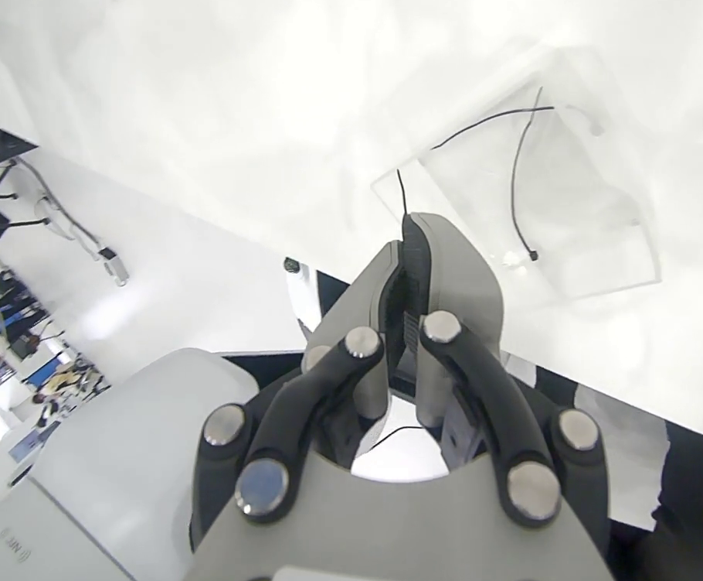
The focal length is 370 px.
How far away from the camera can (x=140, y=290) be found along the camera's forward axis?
252.0 cm

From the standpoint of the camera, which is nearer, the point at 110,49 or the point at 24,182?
the point at 110,49

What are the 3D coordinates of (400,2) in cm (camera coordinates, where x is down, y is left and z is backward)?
(-12.7, -2.3, -14.5)

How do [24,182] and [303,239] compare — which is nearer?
[303,239]

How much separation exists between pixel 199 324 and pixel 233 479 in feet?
7.918

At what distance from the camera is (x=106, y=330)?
341.0cm

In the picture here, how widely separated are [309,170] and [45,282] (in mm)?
4313

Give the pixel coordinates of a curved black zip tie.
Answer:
(513, 170)

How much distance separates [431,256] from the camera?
0.327 ft

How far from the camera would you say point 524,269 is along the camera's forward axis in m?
0.199

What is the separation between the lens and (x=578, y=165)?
0.148 m

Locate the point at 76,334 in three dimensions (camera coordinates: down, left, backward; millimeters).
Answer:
(429, 2651, -3905)

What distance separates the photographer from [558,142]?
0.480 feet

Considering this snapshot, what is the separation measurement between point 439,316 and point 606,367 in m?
0.198

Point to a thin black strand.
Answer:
(403, 194)

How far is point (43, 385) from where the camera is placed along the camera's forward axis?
3900mm

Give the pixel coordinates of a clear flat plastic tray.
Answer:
(606,232)

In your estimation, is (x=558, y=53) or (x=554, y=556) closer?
(x=554, y=556)

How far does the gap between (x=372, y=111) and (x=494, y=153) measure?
0.069m

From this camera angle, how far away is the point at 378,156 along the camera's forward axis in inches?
8.12
